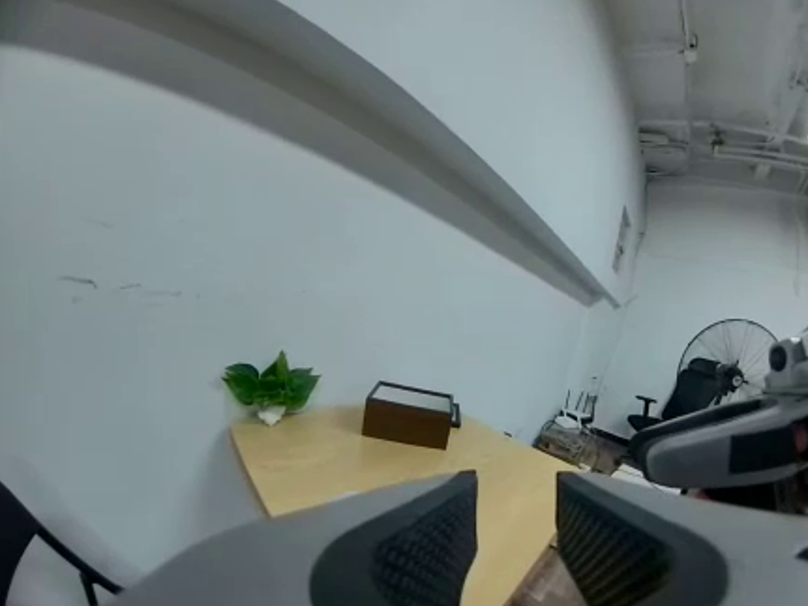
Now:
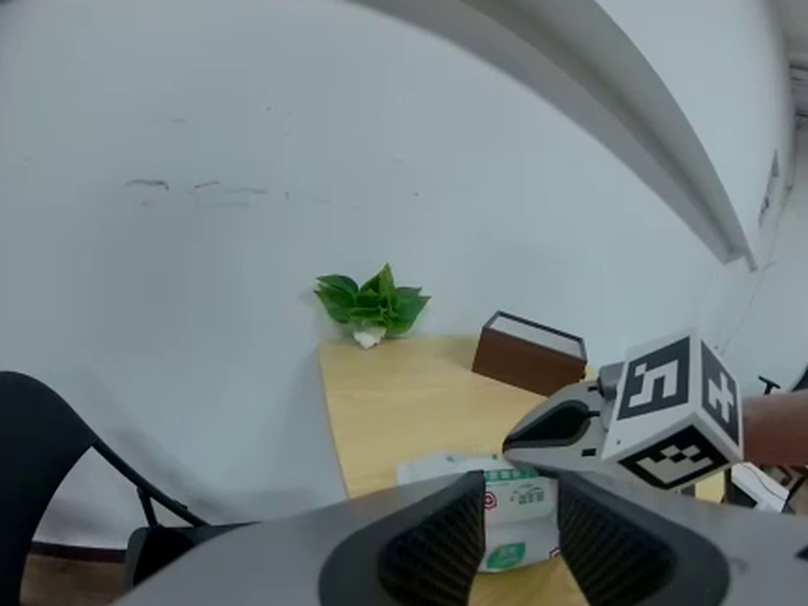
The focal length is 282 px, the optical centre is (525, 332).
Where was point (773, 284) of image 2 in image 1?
[635, 316]
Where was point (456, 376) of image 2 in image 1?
[349, 440]
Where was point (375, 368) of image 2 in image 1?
[281, 441]
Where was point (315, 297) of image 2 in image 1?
[224, 384]
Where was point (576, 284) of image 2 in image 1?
[448, 347]
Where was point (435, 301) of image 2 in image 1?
[324, 378]
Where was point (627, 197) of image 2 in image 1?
[486, 270]
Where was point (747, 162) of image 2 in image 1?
[593, 223]
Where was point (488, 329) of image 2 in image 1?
[371, 398]
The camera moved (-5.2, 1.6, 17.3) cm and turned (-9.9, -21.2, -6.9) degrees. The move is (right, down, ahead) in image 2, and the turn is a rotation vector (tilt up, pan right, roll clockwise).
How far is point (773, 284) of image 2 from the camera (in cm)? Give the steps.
Same point in image 1: (635, 316)
Lens distortion: too large to triangulate
Depth ≈ 210.9 cm
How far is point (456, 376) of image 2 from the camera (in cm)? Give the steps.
Same point in image 1: (349, 440)
Lens distortion: too large to triangulate
Depth ≈ 51.9 cm
